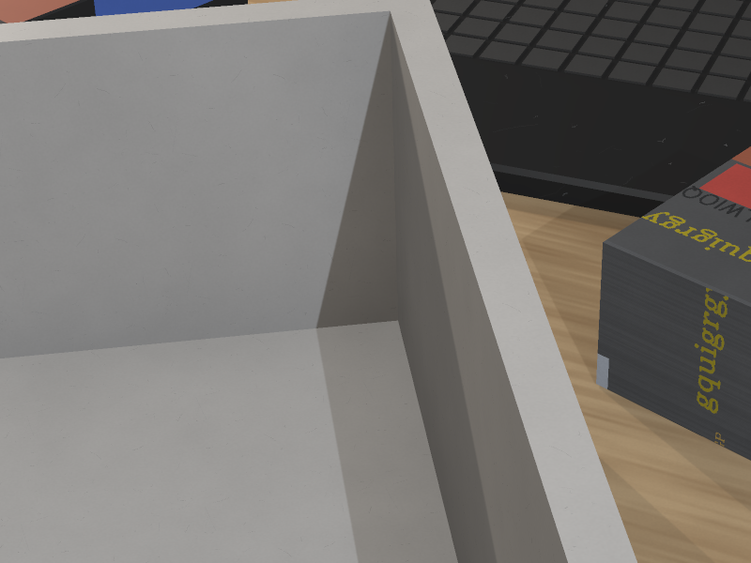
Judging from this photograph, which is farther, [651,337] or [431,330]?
[651,337]

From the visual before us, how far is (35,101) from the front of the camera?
0.575 m

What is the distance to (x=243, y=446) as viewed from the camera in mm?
581

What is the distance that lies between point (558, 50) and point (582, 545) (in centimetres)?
45.5

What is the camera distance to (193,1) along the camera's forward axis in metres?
0.732

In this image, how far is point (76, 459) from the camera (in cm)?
57.8

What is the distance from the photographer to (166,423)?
23.32 inches

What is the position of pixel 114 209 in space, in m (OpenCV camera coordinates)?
(-0.085, -0.023, 0.600)

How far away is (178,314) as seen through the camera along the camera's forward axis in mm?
625

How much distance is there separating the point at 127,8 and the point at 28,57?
0.483 feet

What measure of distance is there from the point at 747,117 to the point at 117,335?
0.273 meters

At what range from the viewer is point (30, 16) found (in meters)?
0.681

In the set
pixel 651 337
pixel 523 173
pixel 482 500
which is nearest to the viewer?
pixel 482 500

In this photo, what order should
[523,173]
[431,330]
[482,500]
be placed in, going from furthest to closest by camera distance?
[523,173] → [431,330] → [482,500]

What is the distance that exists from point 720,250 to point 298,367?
0.146 metres

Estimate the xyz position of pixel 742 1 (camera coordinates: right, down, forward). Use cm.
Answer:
(16.4, -12.5, 82.4)

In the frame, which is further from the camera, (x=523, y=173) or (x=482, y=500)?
(x=523, y=173)

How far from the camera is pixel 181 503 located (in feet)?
1.833

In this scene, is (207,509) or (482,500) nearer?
(482,500)

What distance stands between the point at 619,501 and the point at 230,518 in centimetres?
11.8

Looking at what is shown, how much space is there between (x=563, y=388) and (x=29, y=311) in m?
0.262

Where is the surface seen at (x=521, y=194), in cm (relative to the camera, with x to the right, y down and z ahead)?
(5.6, -3.4, 71.1)

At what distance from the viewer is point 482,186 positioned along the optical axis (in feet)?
1.580
